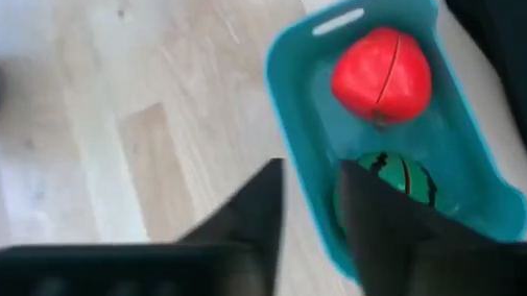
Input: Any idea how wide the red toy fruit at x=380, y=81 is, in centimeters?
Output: 5.3 centimeters
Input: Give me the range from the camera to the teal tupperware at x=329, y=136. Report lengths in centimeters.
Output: 23.8 centimeters
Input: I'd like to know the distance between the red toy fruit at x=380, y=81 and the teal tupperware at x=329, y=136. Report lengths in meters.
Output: 0.070 meters
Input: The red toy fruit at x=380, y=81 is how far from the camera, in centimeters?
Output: 17.9 centimeters
